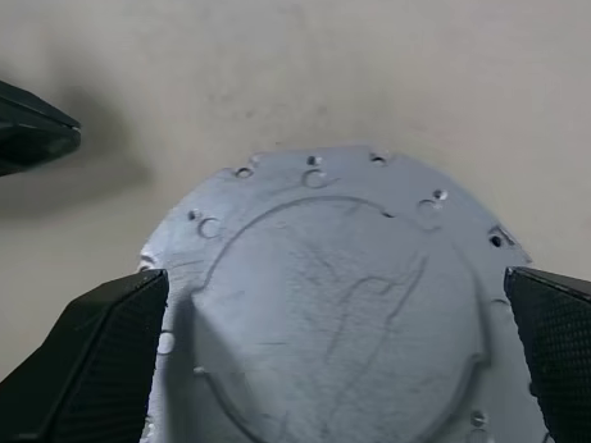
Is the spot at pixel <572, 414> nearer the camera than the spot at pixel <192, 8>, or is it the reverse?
The spot at pixel <572, 414> sits closer.

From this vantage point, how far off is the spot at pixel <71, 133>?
Roughly 6.2 inches.

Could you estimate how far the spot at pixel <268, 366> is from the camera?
3.8 inches from the camera.

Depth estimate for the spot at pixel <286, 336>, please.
Approximately 3.8 inches.

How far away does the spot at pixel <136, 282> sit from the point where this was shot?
Close to 3.5 inches.

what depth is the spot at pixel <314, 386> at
Maybe 3.7 inches.

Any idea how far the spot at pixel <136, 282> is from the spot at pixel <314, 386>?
Just about 1.5 inches.

